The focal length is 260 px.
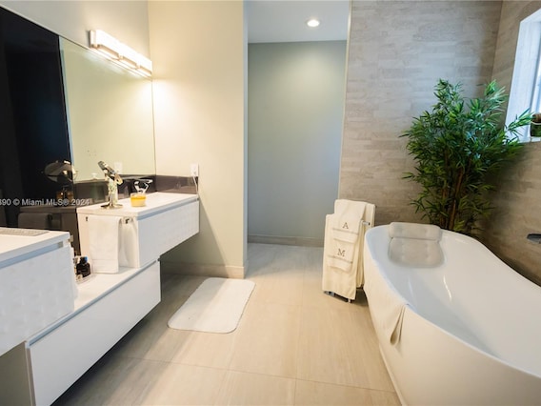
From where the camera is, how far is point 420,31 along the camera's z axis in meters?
2.23

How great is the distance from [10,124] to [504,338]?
9.67 ft

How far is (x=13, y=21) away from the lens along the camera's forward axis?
1.36m

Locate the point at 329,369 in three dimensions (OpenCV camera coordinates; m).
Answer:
(0.36, 1.02, 1.57)

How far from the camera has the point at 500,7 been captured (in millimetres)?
2118

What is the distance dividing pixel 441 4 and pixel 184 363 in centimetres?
338

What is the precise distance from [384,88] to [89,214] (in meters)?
2.57

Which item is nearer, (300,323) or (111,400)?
(111,400)

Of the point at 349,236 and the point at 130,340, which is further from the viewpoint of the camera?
the point at 349,236

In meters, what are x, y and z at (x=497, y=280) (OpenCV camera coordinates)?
(1.41, 0.48, 1.59)

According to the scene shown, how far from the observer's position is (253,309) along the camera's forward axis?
219 cm

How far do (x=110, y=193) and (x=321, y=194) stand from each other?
8.35ft

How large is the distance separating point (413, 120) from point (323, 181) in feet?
4.69

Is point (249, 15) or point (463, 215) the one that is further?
point (249, 15)

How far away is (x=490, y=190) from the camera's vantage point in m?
2.15

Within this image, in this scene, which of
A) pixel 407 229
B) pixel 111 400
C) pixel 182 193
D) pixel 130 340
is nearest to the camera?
pixel 111 400

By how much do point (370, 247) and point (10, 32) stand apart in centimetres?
244

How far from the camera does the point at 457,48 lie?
221cm

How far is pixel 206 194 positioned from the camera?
2659mm

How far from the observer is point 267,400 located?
1359 mm

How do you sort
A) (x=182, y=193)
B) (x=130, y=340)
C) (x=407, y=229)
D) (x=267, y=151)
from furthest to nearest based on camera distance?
(x=267, y=151) → (x=182, y=193) → (x=407, y=229) → (x=130, y=340)

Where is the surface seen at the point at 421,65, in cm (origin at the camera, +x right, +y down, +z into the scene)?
(133, -121, 225)

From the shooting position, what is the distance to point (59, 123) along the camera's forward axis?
64.7 inches
